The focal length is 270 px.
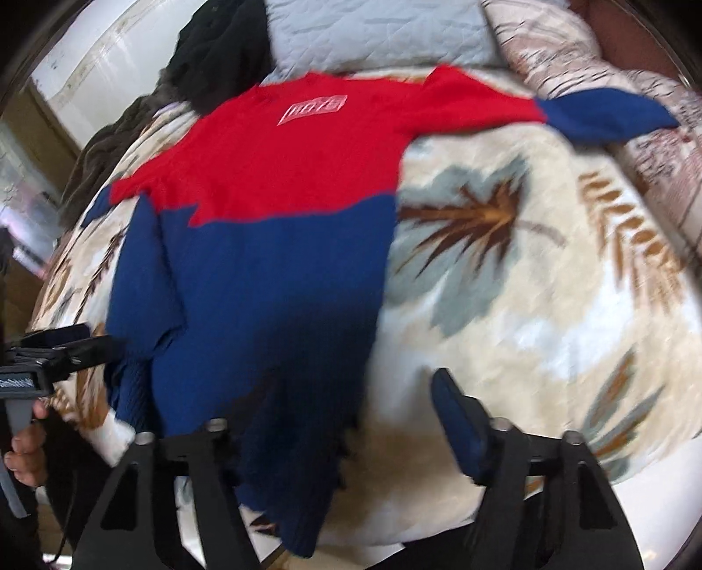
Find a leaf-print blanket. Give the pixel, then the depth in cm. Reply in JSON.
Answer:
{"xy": [504, 285], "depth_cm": 13.2}

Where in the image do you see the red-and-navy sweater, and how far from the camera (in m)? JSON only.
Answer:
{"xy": [272, 228], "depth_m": 0.187}

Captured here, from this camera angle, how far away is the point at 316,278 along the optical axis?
154 mm

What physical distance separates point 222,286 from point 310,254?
0.209ft

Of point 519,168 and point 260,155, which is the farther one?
point 260,155

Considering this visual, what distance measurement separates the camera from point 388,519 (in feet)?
0.337

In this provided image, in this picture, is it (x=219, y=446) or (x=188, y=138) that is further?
(x=188, y=138)

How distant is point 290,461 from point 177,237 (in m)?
0.219

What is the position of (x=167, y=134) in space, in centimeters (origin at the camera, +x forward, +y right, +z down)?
(42.2, -43.7, -38.1)

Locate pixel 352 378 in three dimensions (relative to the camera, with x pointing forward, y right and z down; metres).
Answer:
(0.131, -0.002, 0.040)

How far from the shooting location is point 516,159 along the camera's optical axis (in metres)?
0.163

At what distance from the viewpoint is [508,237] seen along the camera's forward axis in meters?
0.143

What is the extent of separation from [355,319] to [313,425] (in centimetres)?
6.0

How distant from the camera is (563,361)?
0.350 ft

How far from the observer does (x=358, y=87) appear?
0.937 feet

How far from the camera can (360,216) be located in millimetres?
168

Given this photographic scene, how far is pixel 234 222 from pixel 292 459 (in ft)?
0.612

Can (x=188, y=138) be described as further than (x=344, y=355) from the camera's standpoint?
Yes

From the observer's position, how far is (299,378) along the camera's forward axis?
132 millimetres
